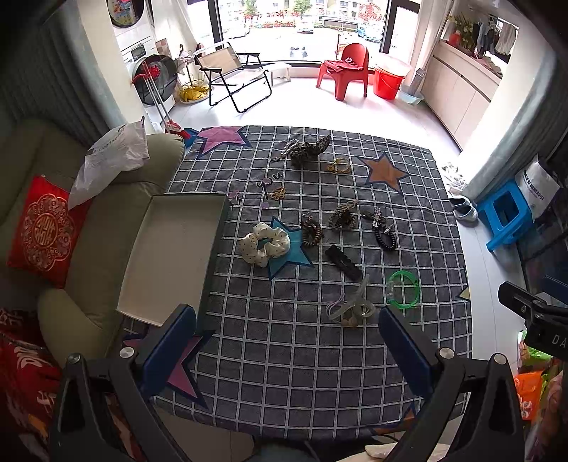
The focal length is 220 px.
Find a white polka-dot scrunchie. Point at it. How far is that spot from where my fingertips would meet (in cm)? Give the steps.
Where the fingertips would meet: pixel (285, 300), depth ≈ 13.1 cm
White polka-dot scrunchie: pixel (279, 244), depth ≈ 41.4 cm
Forward = object depth − fingertip depth = 41.4 − 13.1 = 28.3 cm
Right of the fingertips ≈ -1.3 cm
Down from the fingertips ≈ -3.2 cm
Distance = √(forward² + right² + down²) = √(28.3² + (-1.3)² + (-3.2)²) = 28.5 cm
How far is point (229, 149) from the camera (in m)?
0.572
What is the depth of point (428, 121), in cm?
160.7
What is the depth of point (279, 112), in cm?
157.3
